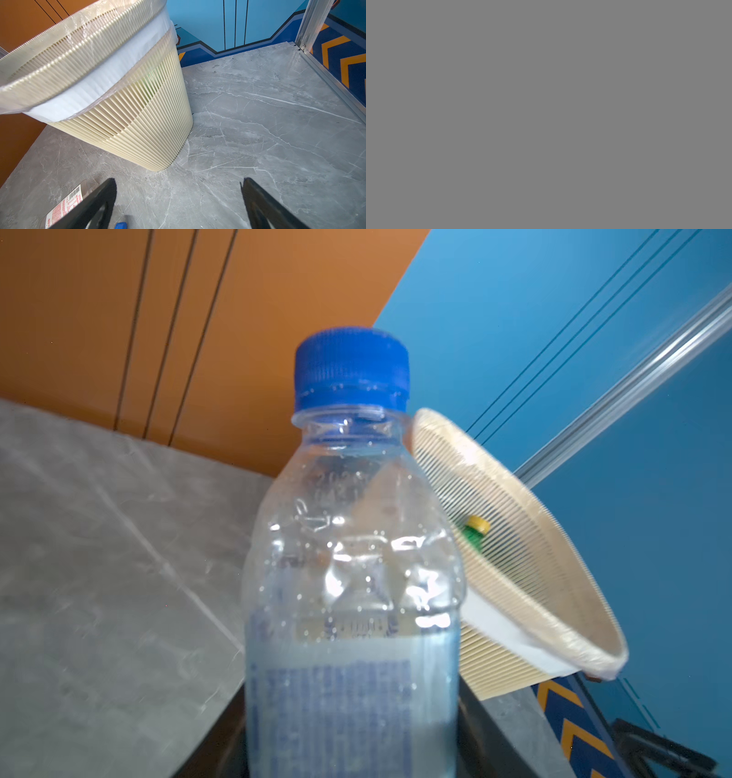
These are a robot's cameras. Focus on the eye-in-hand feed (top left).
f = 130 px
<question>What's the distance from the claw tips to the red-and-white labelled bottle located at <65, 208> in centimetres? Format: JSON</question>
<answer>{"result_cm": 37.9}</answer>
<question>What's the distance from the claw tips to the cream slotted bin located at <138, 118> in centimetres? Format: JSON</question>
<answer>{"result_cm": 11.8}</answer>
